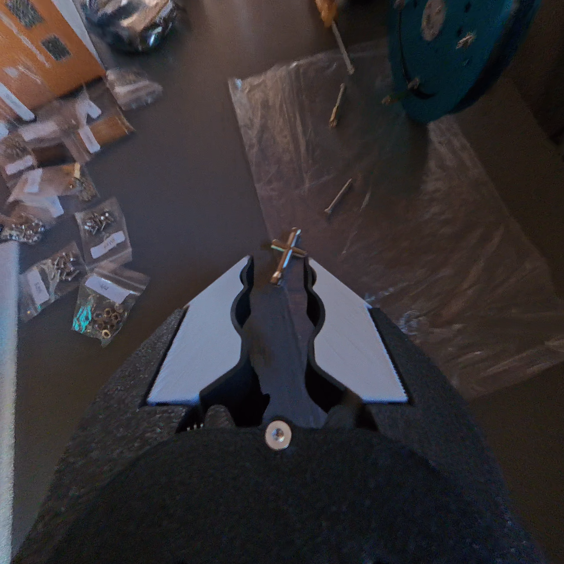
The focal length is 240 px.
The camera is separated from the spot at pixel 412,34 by 16.9 cm.
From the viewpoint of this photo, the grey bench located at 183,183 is 20.5 cm away.
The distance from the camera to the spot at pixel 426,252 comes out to 17.2 cm.
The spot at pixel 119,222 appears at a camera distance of 19.8 cm.
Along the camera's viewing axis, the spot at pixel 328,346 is 7.8 cm out.
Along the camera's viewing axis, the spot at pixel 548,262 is 16.4 cm out.
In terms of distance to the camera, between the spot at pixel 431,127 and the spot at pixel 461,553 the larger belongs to the spot at pixel 431,127.
